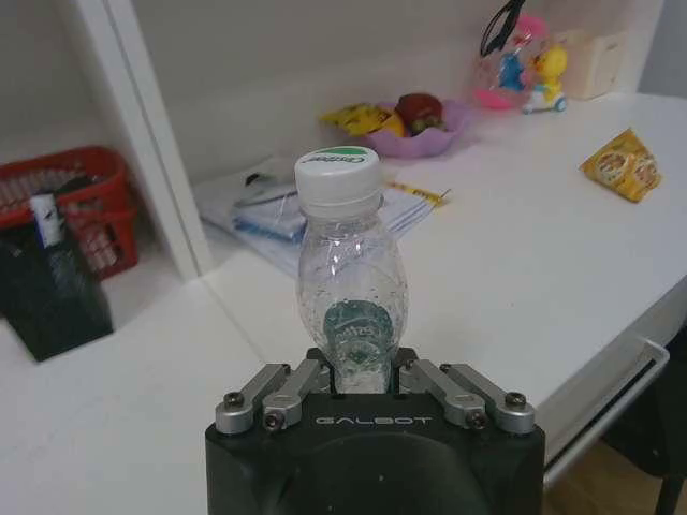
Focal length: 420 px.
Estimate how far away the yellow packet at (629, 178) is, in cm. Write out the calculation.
True size: about 8.4 cm
Endpoints: (604, 147), (644, 196)
Size in the image = sqrt((644 - 604)^2 + (196 - 147)^2) = 63 px
Distance from the camera = focal length * true size / size in the image = 420 * 8.4 / 63 = 56.0 cm
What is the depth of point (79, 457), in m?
0.31
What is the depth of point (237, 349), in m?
0.38
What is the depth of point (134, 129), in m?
0.38
